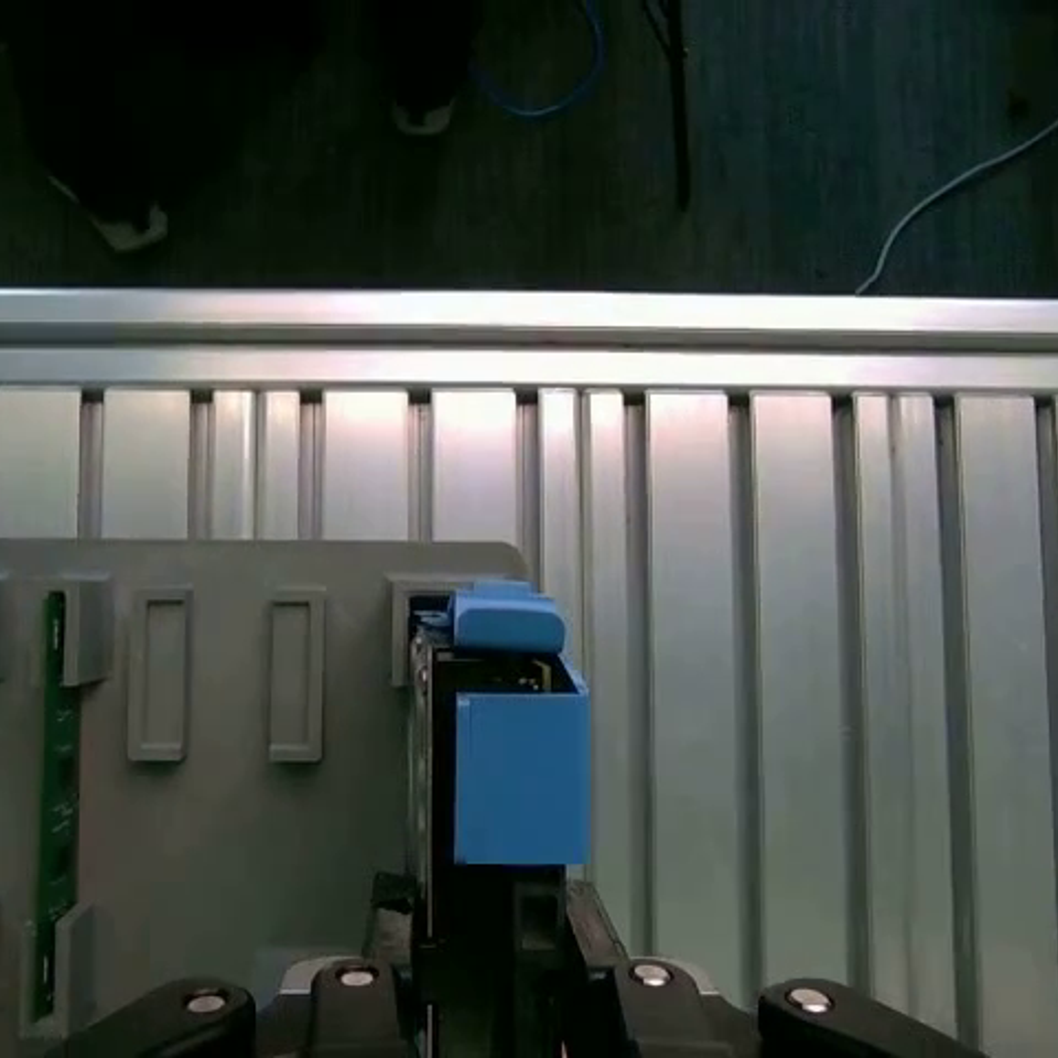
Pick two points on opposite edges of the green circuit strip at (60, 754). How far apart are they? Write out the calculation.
Physical size: about 13.2 cm
Edge pixels: (51, 1013), (66, 601)
Size in the image = sqrt((66 - 51)^2 + (1013 - 601)^2) = 412 px
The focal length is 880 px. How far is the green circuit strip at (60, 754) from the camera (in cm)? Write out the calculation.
Depth = focal length * physical size / size in the image = 880 * 13.2 / 412 = 28.2 cm
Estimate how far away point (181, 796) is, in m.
0.30
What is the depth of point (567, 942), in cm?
12.9
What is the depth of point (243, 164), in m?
1.15
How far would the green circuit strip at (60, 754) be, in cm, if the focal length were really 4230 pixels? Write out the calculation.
Depth = focal length * physical size / size in the image = 4230 * 13.2 / 412 = 135.5 cm
